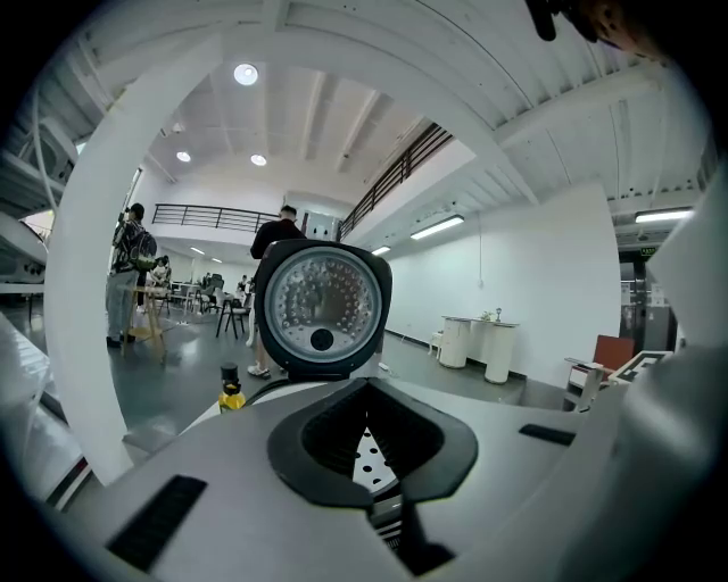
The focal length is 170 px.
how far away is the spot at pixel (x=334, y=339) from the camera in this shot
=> Maybe 345 mm.
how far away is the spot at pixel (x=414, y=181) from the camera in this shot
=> Maybe 2233 mm.
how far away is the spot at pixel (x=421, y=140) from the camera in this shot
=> Maybe 2364 mm.
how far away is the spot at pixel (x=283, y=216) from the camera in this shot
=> Maybe 1592 mm.
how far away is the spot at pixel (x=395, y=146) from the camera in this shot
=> Maybe 4660 mm.
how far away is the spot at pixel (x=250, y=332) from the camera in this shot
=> Maybe 2330 mm.
